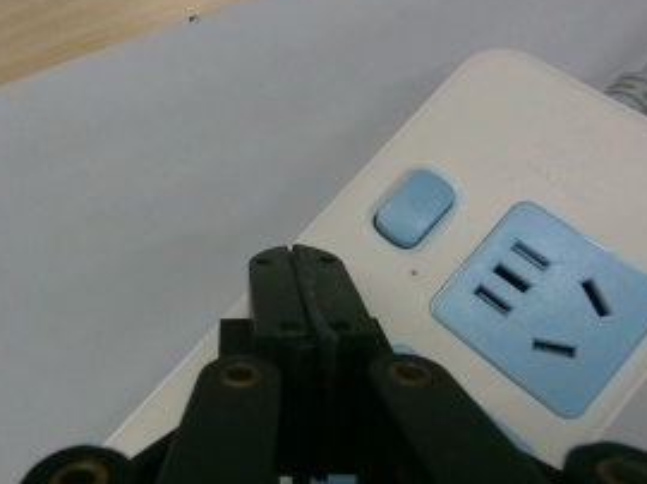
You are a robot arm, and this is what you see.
The blue switch button — real length? Report lengths in cm.
1.9cm
Can you estimate how wide the blue switch button actually is? Report lengths in cm.
1.2cm
Along the viewing direction, how far away is the power strip? Report lengths in cm.
11.0cm
the depth at the blue switch button? Report lengths in cm.
11.4cm
